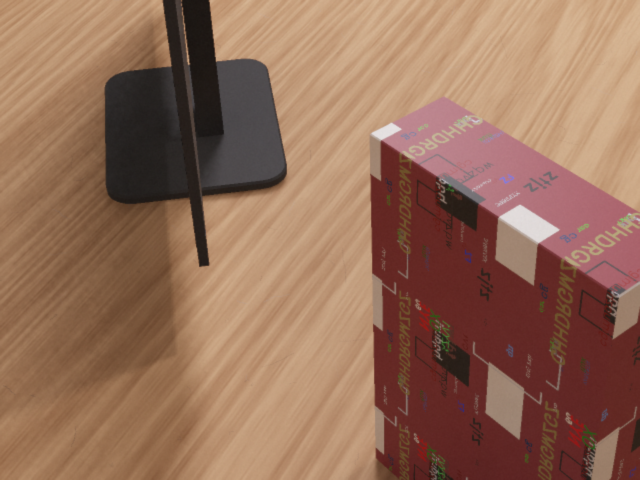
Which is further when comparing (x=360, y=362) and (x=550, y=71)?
(x=550, y=71)

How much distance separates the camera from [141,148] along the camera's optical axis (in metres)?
1.207

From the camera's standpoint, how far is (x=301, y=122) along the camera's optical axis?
1.247 meters

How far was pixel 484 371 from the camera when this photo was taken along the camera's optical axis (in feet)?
2.434

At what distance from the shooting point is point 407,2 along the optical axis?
1.421m

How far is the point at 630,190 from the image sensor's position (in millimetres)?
1142

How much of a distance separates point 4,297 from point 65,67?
0.364 m

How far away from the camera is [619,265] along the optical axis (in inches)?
24.84

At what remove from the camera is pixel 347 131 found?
123.2cm

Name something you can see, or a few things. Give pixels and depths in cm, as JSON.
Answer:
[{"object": "monitor", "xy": [222, 131], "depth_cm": 121.6}]

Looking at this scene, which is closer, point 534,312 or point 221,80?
point 534,312

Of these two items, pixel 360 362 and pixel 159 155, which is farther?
pixel 159 155

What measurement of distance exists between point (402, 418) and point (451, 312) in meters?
0.136

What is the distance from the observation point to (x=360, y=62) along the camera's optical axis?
1.328 meters

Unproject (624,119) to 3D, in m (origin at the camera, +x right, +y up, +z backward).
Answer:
(0.298, 0.118, -1.228)

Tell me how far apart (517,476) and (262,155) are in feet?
1.678

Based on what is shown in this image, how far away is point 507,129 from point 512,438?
0.529m

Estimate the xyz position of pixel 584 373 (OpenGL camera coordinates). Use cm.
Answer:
(14.0, -7.1, -66.4)
